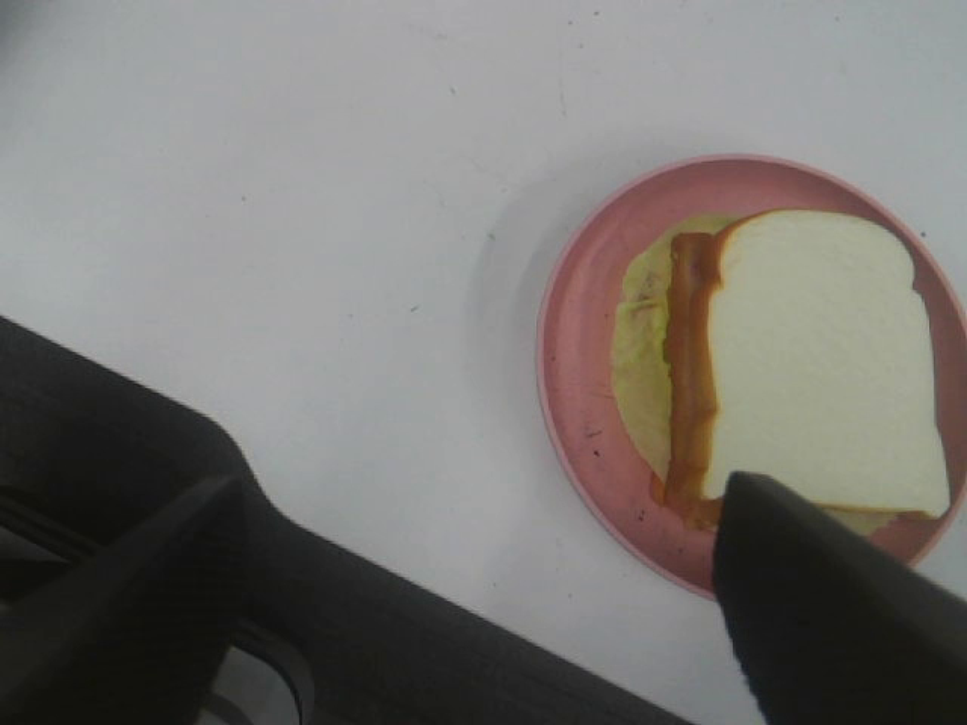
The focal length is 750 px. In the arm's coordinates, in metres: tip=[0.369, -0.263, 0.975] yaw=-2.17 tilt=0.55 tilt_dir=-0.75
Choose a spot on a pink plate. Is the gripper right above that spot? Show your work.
Pink plate: pixel (609, 475)
Spot straight below the gripper: (424, 491)
Gap right in the image ≈ 0.086 m
Gap up in the image ≈ 0.008 m
Image right, in the arm's axes = (cos(yaw), sin(yaw)) = (cos(-2.17), sin(-2.17)) = (-0.564, -0.826)
Image up, in the arm's axes = (-sin(yaw), cos(yaw)) = (0.826, -0.564)
Move = gap right × image right + gap up × image up = 0.086 × (-0.564, -0.826) + 0.008 × (0.826, -0.564) = (-0.042, -0.076) m
Goal = tip + move = (0.369, -0.263) + (-0.042, -0.076) = (0.327, -0.339) m
Length of the move = √((-0.042)² + (-0.076)²) = 0.087 m
Lined up (within 0.02 m)? 0.087 ≥ 0.02, so no
